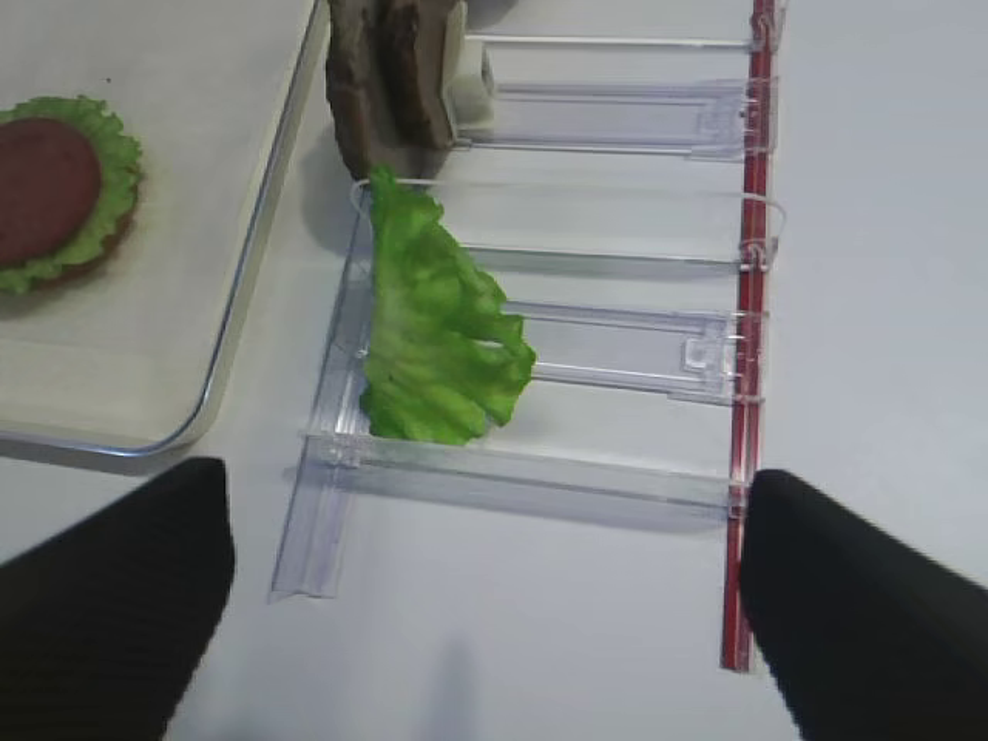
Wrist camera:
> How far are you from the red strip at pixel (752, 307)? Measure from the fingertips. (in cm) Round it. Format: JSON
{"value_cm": 23}
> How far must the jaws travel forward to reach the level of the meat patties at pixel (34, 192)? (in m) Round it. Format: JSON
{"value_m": 0.26}
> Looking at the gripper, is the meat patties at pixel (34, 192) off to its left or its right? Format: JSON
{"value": "left"}
